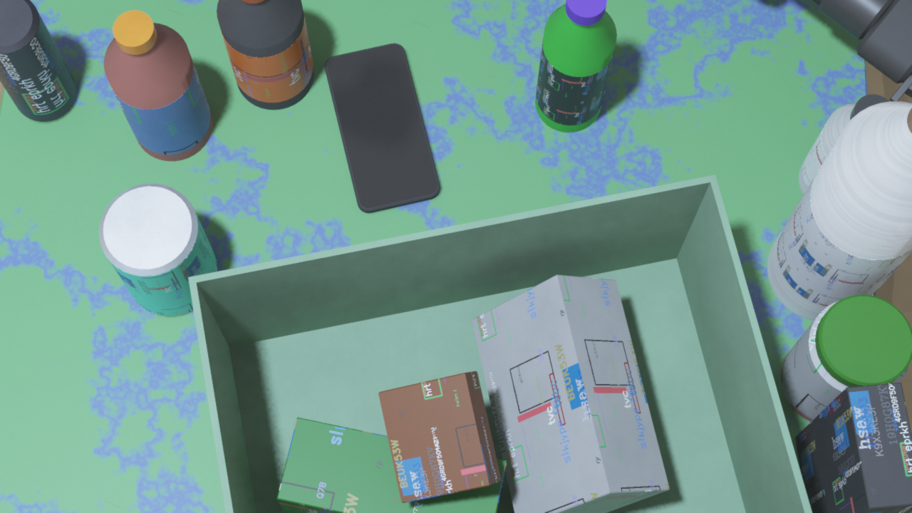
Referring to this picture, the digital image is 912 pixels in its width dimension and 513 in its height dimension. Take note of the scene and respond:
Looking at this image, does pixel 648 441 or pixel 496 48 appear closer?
pixel 648 441

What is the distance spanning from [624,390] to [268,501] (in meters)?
0.29

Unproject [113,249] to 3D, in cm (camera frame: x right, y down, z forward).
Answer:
(-25.4, -0.5, 111.7)

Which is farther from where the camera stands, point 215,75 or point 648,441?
point 215,75

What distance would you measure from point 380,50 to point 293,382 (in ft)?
0.97

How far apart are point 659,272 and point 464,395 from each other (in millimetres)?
262

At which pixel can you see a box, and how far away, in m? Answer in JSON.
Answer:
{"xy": [439, 437], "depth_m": 1.041}

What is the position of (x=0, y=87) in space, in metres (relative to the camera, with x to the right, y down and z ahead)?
(-0.657, -0.244, 2.166)

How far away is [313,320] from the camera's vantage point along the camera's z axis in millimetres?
1183

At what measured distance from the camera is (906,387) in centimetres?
202.9

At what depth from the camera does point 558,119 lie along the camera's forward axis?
4.094ft

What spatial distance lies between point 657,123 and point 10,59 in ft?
1.73

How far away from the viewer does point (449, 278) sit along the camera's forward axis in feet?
3.79

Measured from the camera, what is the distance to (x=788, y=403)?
3.918 ft

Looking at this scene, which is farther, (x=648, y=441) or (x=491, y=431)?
(x=491, y=431)

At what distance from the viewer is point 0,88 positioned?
2.17m

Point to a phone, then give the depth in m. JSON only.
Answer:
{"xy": [382, 128], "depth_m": 1.261}

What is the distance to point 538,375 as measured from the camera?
111.1 cm

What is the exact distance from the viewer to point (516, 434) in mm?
1123
